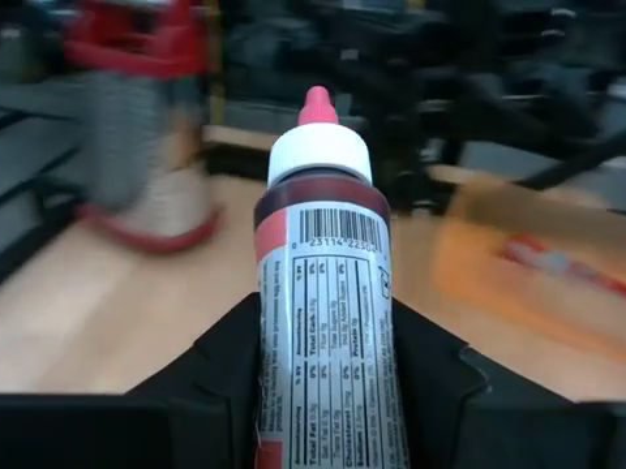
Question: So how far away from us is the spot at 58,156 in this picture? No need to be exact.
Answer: The z-distance from the camera to the spot at 58,156 is 234 centimeters.

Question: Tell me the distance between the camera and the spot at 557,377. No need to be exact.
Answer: From the lens, the spot at 557,377 is about 40 centimeters away.

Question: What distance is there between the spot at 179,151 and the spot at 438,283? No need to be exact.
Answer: The straight-line distance between the spot at 179,151 and the spot at 438,283 is 31 centimeters.

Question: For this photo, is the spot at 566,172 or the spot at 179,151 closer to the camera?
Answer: For the spot at 566,172 versus the spot at 179,151, closer to the camera is the spot at 179,151.

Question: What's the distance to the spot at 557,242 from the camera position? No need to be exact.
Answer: The spot at 557,242 sits 55 centimeters from the camera.

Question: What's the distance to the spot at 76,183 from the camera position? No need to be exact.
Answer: The spot at 76,183 sits 49 centimeters from the camera.

